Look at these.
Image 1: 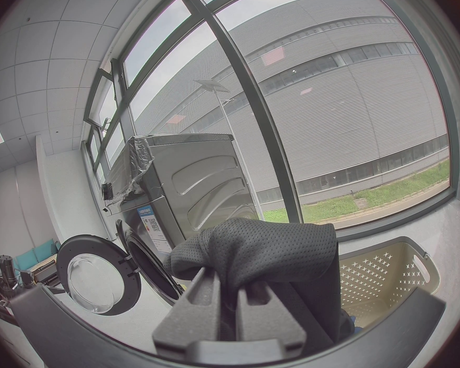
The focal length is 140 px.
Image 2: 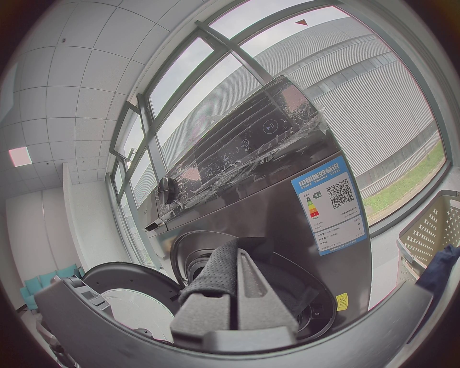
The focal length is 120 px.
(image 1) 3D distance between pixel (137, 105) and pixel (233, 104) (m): 1.275
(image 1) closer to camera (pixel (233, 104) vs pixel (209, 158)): pixel (209, 158)
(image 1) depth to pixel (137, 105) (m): 1.265
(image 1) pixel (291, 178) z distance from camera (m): 0.784
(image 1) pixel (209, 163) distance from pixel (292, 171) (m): 0.631
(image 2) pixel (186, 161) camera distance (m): 0.221
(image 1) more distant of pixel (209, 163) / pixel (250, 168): pixel (250, 168)
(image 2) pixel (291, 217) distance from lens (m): 0.141
